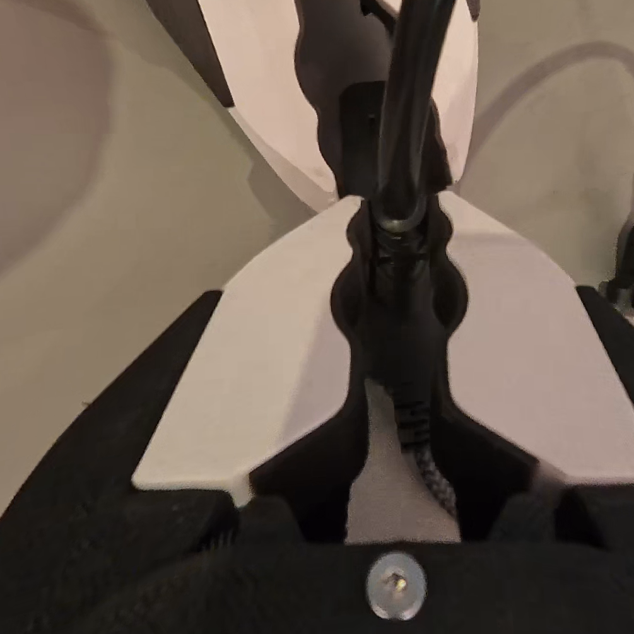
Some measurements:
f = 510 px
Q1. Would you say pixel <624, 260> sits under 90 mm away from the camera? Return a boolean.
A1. false

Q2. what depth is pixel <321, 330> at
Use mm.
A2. It's about 90 mm away.

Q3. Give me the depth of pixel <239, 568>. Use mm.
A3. 59 mm or so.

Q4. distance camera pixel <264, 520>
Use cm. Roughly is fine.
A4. I'd estimate 7 cm.

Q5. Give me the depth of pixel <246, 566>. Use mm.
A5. Somewhere near 59 mm.

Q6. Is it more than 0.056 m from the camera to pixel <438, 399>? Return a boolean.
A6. true

